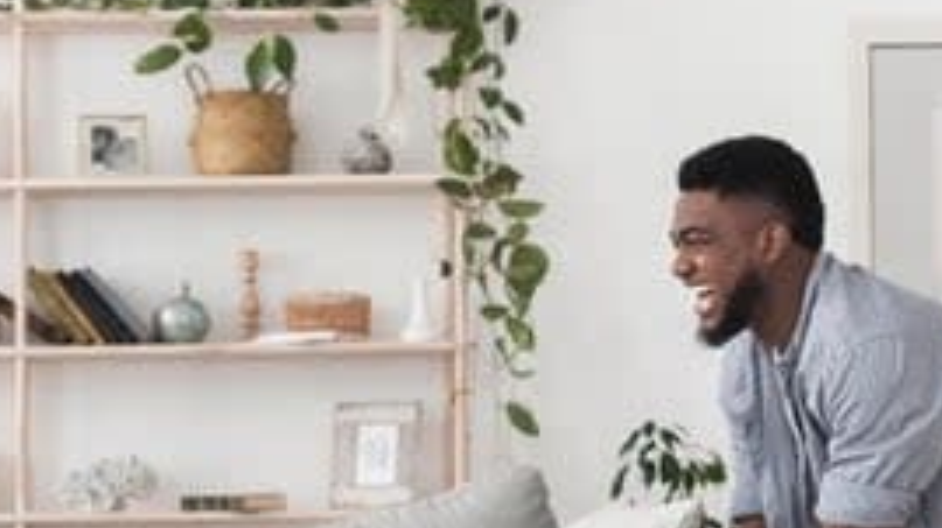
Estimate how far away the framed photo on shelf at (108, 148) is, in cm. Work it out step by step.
Endpoints: (77, 144), (148, 144)
Real size ≈ 15.6 cm
Size in the image = 148 − 77 = 71 px
Focal length ≈ 2970 px
Depth = focal length × real size / size in the image = 2970 × 15.6 / 71 = 652.6 cm
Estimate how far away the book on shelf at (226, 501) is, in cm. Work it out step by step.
Endpoints: (178, 503), (287, 503)
Real size ≈ 23.6 cm
Size in the image = 287 − 178 = 109 px
Depth = focal length × real size / size in the image = 2970 × 23.6 / 109 = 643.0 cm
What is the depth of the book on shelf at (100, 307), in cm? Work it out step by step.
Endpoints: (41, 271), (146, 341)
Real size ≈ 27.4 cm
Size in the image = √((146 − 41)² + (341 − 271)²) = 126 px
Depth = focal length × real size / size in the image = 2970 × 27.4 / 126 = 645.9 cm
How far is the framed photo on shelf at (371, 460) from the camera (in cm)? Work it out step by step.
Endpoints: (375, 402), (375, 504)
Real size ≈ 22.6 cm
Size in the image = 504 − 402 = 102 px
Depth = focal length × real size / size in the image = 2970 × 22.6 / 102 = 658.1 cm
